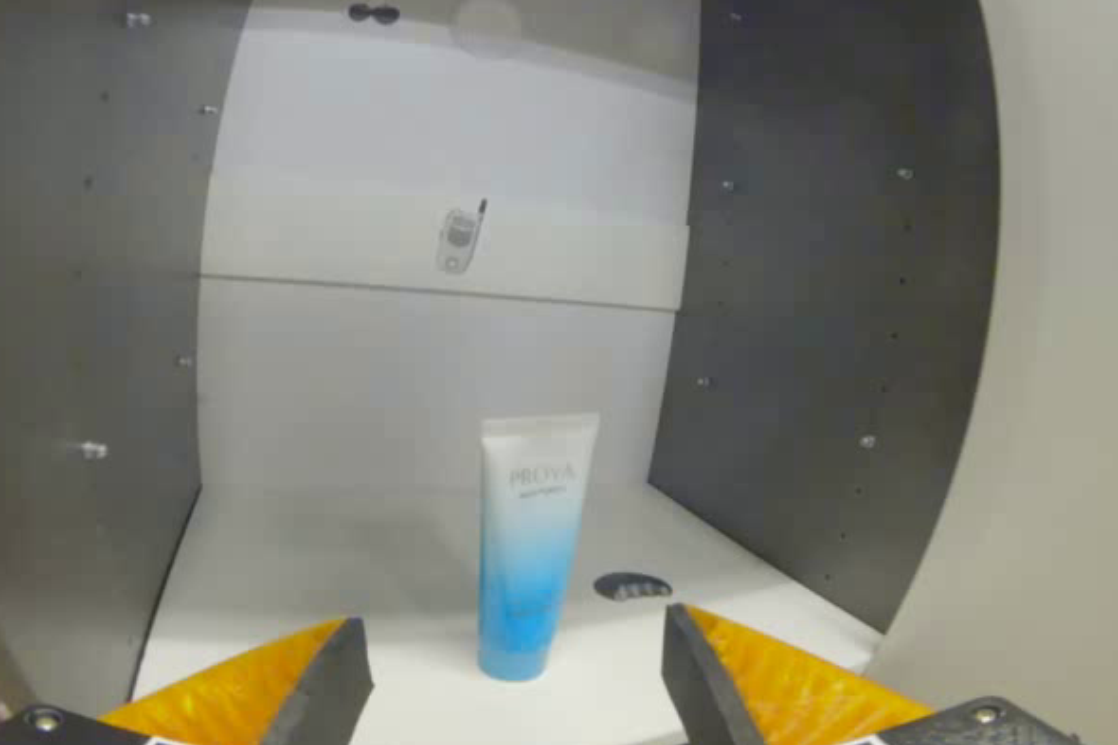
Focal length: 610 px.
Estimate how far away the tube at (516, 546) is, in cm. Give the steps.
Real size: about 4.0 cm
Endpoints: (480, 545), (575, 548)
Size in the image = sqrt((575 - 480)^2 + (548 - 545)^2) = 95 px
Distance from the camera = focal length * real size / size in the image = 610 * 4.0 / 95 = 25.7 cm
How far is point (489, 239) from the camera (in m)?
0.464
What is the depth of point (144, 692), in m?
0.178
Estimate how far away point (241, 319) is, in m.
0.409
